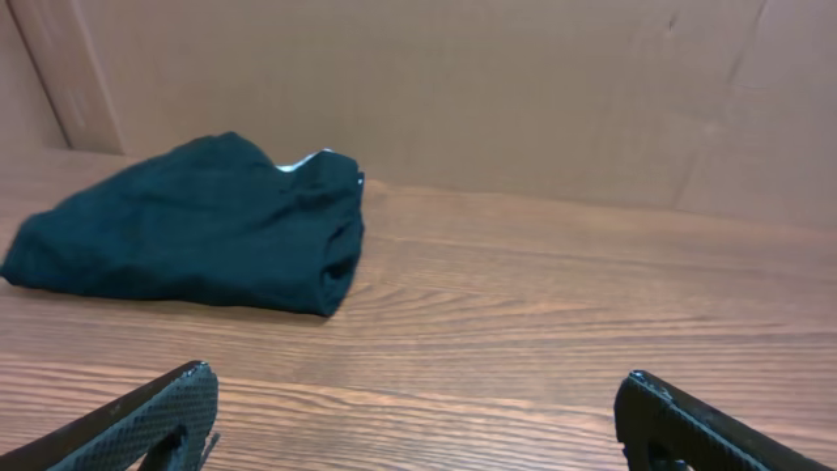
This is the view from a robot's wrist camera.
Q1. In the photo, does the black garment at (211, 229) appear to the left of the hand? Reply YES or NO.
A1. YES

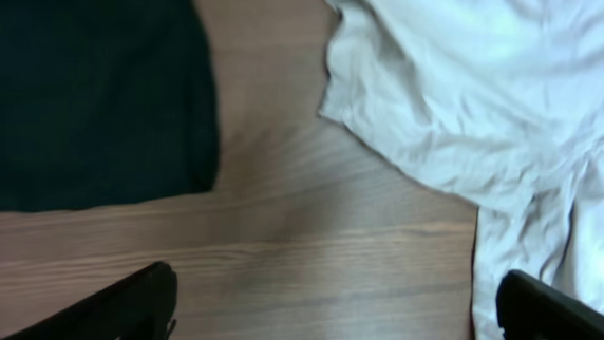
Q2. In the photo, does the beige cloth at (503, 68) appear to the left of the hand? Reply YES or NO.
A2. NO

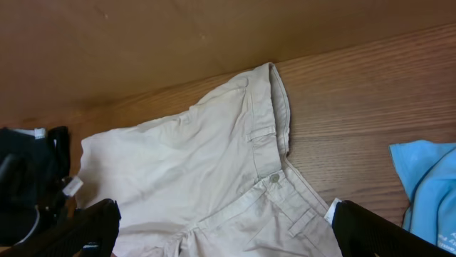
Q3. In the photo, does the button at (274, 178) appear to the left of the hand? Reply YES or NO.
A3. NO

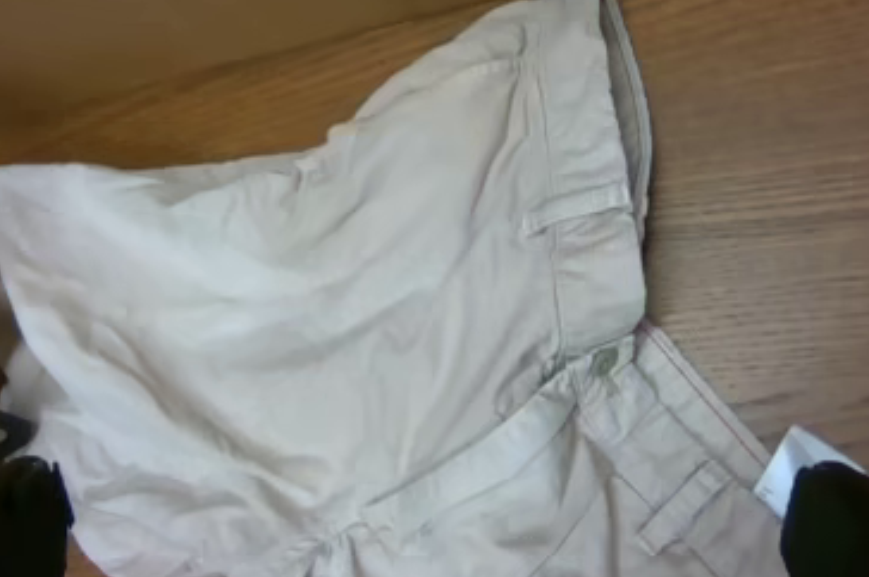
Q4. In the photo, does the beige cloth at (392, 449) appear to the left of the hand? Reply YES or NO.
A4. YES

